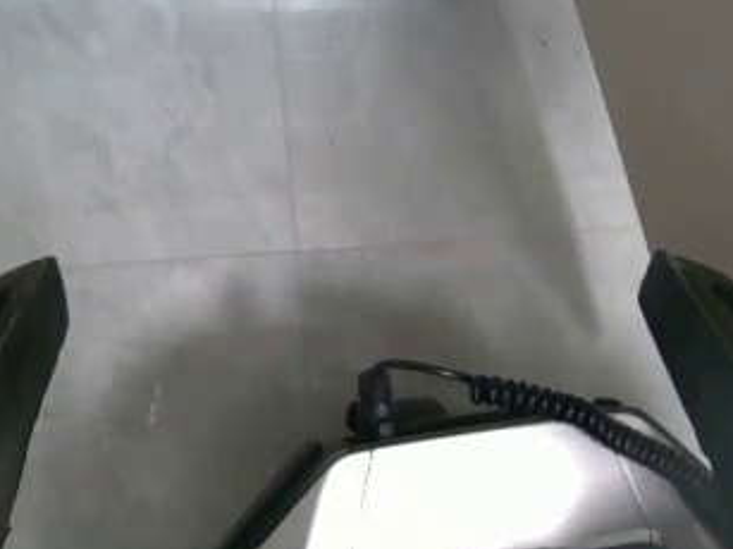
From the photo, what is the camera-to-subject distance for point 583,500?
22.29 inches

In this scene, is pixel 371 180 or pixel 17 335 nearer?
pixel 17 335

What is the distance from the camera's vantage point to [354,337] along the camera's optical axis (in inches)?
30.40

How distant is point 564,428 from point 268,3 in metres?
0.50

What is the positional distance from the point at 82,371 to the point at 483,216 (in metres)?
0.43

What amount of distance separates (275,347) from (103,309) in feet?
0.55

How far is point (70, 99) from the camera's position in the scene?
0.72 m

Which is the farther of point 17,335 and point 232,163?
point 232,163

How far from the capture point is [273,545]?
0.50 meters

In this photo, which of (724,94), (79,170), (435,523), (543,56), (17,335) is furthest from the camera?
(543,56)

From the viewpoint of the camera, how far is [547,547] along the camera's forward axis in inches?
21.92

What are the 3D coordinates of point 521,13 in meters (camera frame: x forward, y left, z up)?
(0.864, -0.163, 0.279)

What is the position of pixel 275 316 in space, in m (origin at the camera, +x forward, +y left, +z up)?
(0.752, 0.090, -0.040)

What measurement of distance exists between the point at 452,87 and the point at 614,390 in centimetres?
36.6

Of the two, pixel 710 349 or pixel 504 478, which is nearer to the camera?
pixel 710 349

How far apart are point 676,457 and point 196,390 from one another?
1.356 ft

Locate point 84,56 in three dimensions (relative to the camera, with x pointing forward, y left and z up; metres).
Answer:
(0.728, 0.269, 0.208)

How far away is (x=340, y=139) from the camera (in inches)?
31.07

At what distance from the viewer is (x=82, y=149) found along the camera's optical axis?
28.28 inches

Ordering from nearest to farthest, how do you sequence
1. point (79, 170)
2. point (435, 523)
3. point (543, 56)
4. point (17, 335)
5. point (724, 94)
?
point (17, 335)
point (435, 523)
point (724, 94)
point (79, 170)
point (543, 56)

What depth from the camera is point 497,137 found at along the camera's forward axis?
0.84 metres

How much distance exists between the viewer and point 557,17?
878mm

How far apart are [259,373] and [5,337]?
0.60m
